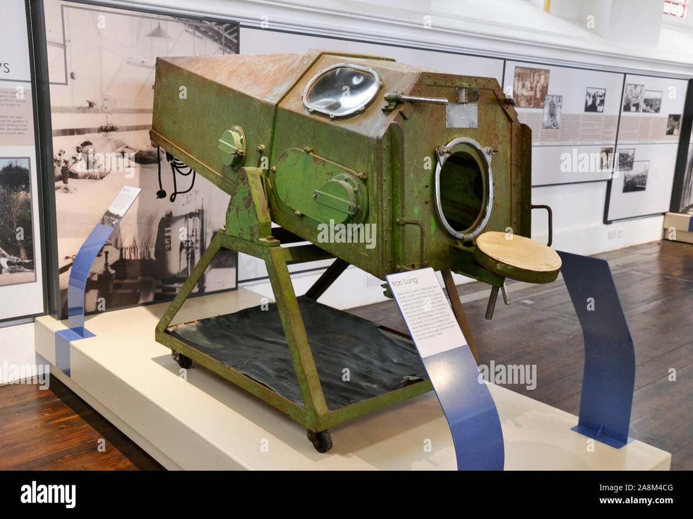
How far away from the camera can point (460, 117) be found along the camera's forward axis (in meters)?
2.62

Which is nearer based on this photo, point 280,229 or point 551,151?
point 280,229

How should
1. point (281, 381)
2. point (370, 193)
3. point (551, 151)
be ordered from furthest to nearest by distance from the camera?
point (551, 151)
point (281, 381)
point (370, 193)

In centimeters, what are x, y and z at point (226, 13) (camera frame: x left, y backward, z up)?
(79, -429, 162)

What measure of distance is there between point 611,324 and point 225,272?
278 cm

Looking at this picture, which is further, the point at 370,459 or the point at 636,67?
the point at 636,67

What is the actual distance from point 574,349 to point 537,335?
34cm

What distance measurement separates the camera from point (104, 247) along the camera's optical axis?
4079mm

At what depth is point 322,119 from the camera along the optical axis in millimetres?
2662

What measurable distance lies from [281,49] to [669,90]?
6530 millimetres

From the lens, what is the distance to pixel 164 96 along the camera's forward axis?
12.3 feet

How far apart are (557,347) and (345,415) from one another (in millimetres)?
2616

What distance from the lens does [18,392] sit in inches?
146

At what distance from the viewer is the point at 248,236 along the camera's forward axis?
2.91 m

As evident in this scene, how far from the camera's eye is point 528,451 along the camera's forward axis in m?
2.71

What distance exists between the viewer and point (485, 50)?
6203 mm

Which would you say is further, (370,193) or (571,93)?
(571,93)

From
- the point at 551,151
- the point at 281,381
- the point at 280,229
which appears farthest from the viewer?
the point at 551,151

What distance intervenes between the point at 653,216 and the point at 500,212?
7356 millimetres

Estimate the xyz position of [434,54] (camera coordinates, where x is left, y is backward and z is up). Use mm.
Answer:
(-778, -5773, 1812)

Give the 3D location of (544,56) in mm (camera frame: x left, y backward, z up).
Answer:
(-2069, -6835, 2123)

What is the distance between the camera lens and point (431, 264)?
260 cm
